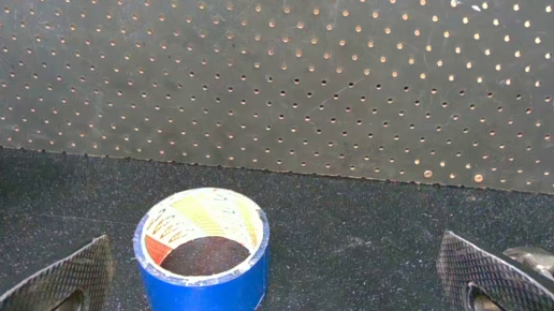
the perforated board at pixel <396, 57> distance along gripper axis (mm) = 236
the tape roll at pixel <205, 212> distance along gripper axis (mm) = 139
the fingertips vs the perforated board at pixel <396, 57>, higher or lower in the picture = lower
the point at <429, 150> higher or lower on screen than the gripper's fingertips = higher
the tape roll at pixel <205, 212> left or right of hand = left
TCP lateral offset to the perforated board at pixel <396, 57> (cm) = right 10.3
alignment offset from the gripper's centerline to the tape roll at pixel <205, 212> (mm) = left 59 and down 114
